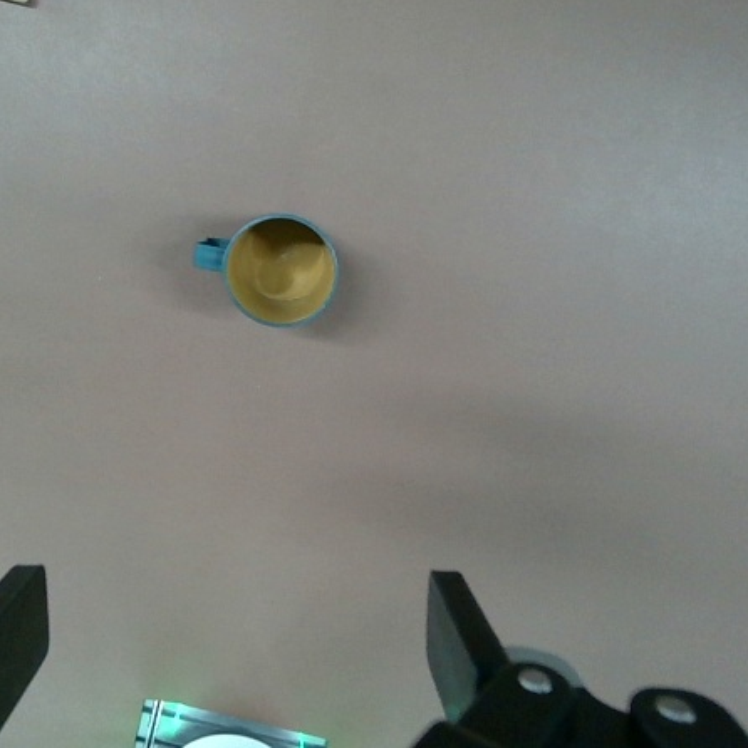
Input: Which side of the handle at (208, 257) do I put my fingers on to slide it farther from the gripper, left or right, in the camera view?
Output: right
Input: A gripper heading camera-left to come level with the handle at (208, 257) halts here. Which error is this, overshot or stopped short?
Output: stopped short
